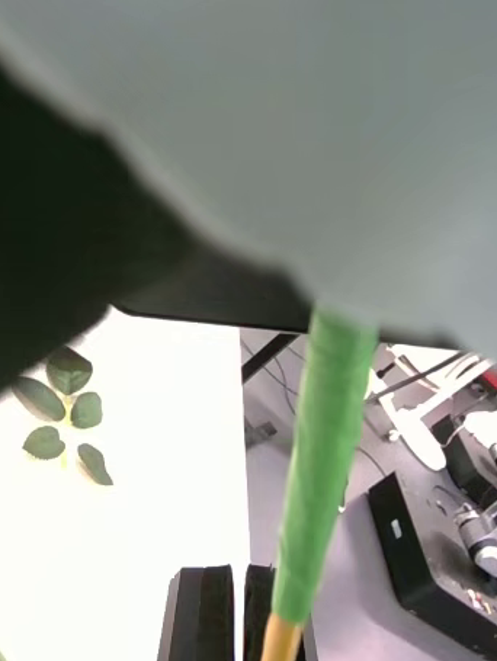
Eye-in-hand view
### Find the distance between pixel (388, 427) and the camera. (in m) Format: JSON
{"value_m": 3.37}

### Which is closer: pixel (448, 597), pixel (122, 429)? Format: JSON
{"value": "pixel (122, 429)"}

### How far away from the viewer does pixel (194, 381) sit (m)? Format: JSON
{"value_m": 0.70}

### Is it the case that pixel (90, 584) is closer to the camera than pixel (471, 642)? Format: JSON
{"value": true}

### Estimate how far from the lens pixel (493, 642) is. (in m) Format: JSON
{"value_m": 2.30}

